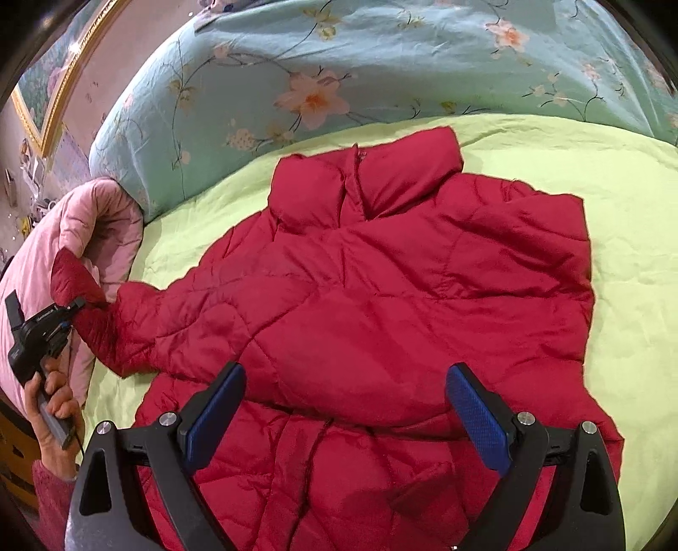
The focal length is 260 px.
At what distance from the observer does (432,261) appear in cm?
18.1

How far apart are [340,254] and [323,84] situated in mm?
279

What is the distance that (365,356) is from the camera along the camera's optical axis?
14.8 centimetres

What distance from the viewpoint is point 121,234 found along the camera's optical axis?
0.520 metres

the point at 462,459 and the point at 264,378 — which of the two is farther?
the point at 264,378

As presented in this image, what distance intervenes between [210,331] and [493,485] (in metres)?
0.248

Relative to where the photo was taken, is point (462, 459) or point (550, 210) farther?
point (550, 210)

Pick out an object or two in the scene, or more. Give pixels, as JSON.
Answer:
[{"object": "sleeve", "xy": [98, 313]}, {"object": "lime-green sheet", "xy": [626, 237]}, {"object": "pink quilt", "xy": [98, 224]}]

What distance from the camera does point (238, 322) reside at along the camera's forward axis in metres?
0.194

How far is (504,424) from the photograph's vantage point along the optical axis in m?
0.064

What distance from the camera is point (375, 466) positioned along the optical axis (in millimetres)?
139

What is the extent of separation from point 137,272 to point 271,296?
563 millimetres

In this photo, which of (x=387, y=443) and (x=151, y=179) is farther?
(x=151, y=179)

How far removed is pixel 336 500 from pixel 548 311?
0.190 meters

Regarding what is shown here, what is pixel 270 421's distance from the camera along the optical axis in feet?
0.629

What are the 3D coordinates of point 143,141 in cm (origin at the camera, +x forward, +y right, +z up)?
(36.1, -42.0, 31.2)

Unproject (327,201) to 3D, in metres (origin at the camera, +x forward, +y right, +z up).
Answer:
(0.298, -0.019, 0.105)

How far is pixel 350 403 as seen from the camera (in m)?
0.142
